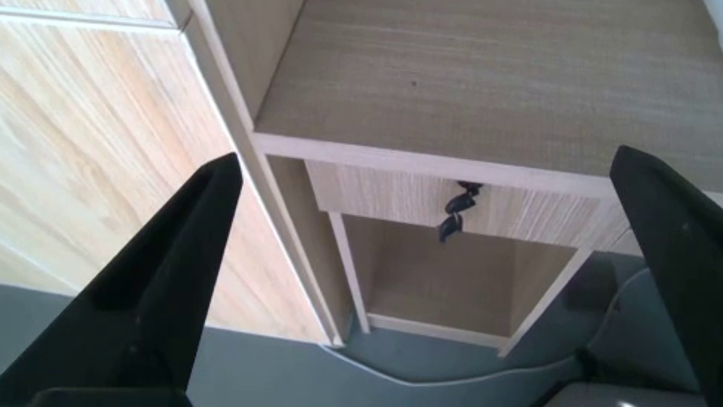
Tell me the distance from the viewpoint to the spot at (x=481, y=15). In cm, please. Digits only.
42.2

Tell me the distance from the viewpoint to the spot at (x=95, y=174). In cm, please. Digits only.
44.4

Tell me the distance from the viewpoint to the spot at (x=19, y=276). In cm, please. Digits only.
82.0

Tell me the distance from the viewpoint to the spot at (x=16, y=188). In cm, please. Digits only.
49.8

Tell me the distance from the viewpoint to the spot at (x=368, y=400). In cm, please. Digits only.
92.1

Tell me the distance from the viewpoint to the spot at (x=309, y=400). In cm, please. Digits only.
92.9

